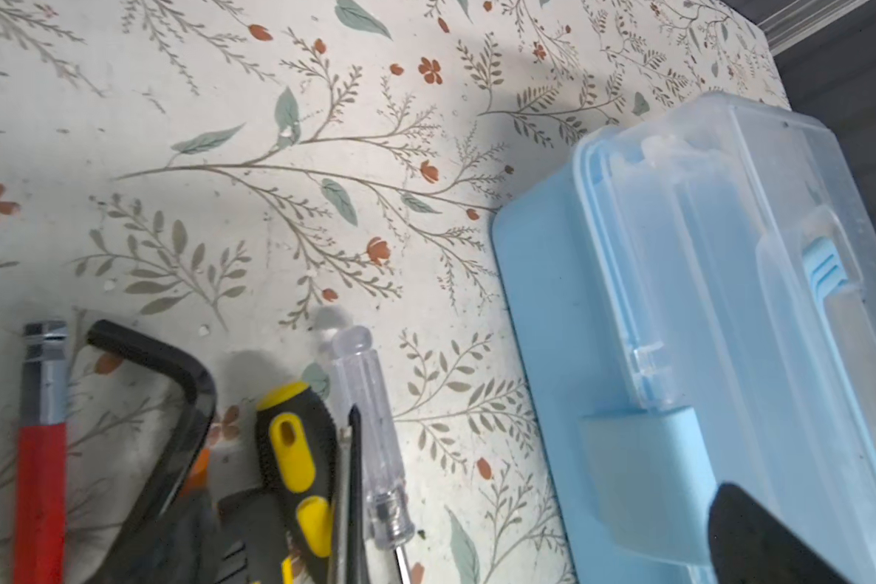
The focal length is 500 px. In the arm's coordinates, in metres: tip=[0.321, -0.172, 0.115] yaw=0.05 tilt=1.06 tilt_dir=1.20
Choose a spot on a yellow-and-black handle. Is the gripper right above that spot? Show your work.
Yellow-and-black handle: pixel (295, 435)
Where the gripper would land: (300, 510)
Gap right in the picture: about -0.005 m
Gap up in the picture: about 0.020 m
Picture right, in the arm's axes = (cos(yaw), sin(yaw)) = (cos(0.05), sin(0.05)) = (0.999, 0.050)
Picture up, in the arm's axes = (-sin(yaw), cos(yaw)) = (-0.050, 0.999)
Move = gap right * picture right + gap up * picture up = -0.005 * (0.999, 0.050) + 0.020 * (-0.050, 0.999) = (-0.006, 0.020) m
New position = tip + move = (0.321, -0.172) + (-0.006, 0.020) = (0.315, -0.152) m
Length of the move = sqrt((-0.006)^2 + 0.020^2) = 0.021 m
Lined up (within 0.02 m)? 0.021 >= 0.02, so no
